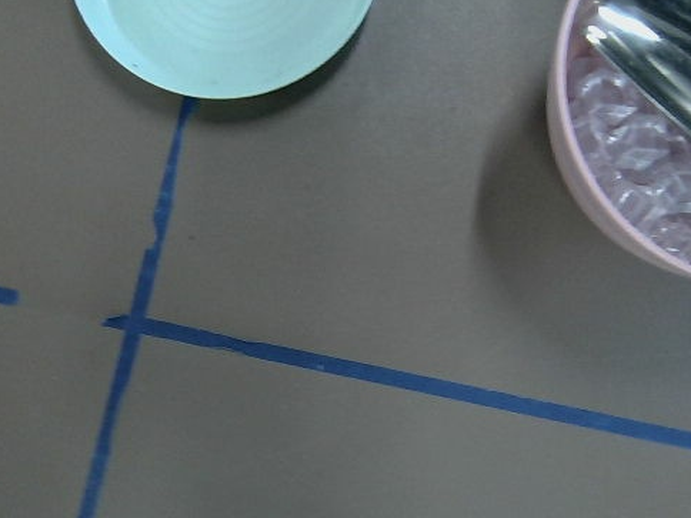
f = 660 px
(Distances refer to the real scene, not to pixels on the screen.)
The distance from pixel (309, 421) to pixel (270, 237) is 0.111 metres.
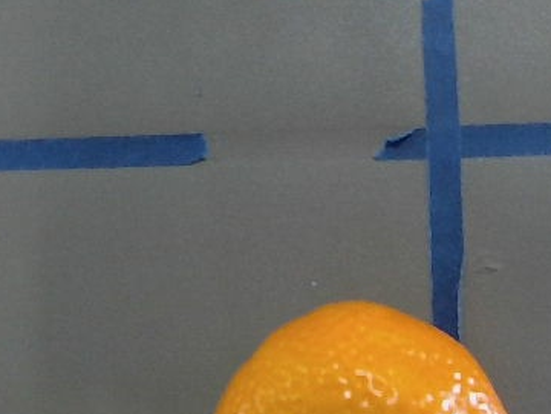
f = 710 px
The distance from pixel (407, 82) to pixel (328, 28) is 0.031 metres.
